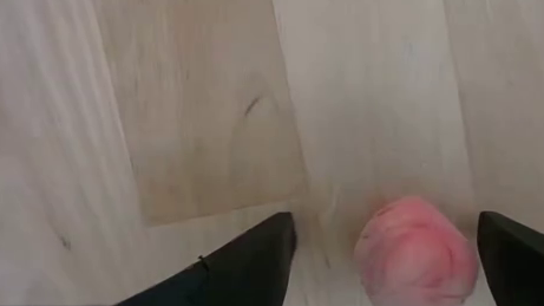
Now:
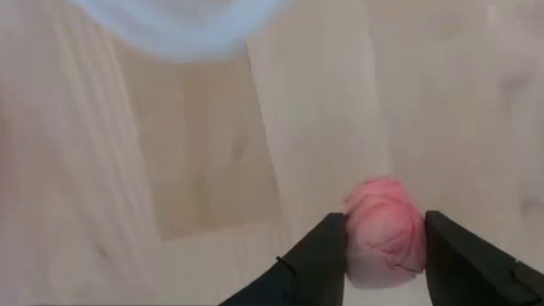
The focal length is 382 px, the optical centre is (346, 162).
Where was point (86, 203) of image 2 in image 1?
[42, 173]
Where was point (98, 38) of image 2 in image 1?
out of view
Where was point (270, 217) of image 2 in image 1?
[293, 200]
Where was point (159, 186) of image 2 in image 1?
[143, 152]
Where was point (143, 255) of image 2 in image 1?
[119, 246]
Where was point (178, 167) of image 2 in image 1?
[169, 126]
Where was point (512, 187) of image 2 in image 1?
out of view
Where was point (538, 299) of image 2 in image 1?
on the gripper
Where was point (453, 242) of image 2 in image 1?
on the gripper
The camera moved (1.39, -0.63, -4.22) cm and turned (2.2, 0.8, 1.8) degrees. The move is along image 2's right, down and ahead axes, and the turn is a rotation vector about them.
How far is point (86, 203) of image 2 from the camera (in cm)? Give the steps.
In image 1: (42, 173)
Lens distortion: small
With the camera's turn undone = (42, 173) rotated by (-2.2, -0.8, -1.8) degrees = (33, 198)
Shift in x = 33 - 86 = -53 px
Pixels from centre = 33 - 346 = -313 px
Depth = (focal length * move right - pixels from centre * move ahead) / shift = (382 * 1.39 - (-313) * (-4.22)) / (-53) = (530.98 - 1320.86) / (-53) = -789.88 / (-53) = 14.9 cm
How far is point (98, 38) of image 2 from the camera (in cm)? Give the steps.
In image 1: out of view, so can't triangulate
Estimated depth ~ 14.6 cm
